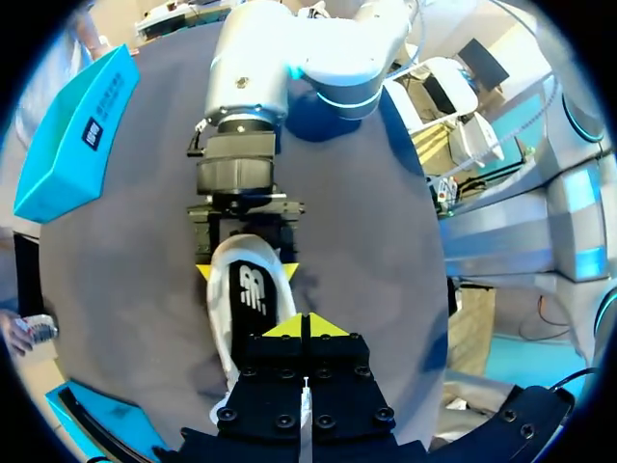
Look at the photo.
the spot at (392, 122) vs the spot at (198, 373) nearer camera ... spot at (198, 373)
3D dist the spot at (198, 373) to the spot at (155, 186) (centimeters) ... 30.0
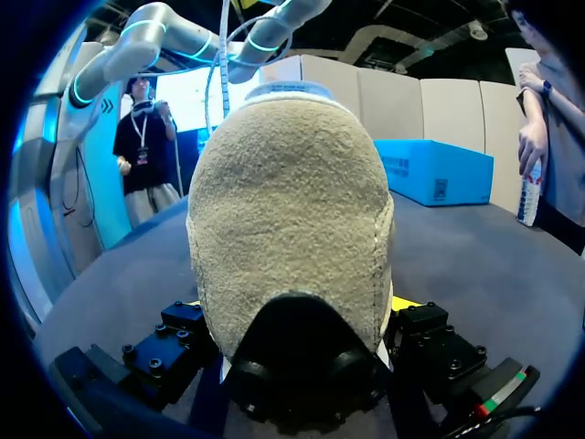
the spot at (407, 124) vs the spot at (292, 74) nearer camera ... spot at (292, 74)
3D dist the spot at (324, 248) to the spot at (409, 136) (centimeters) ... 242.5
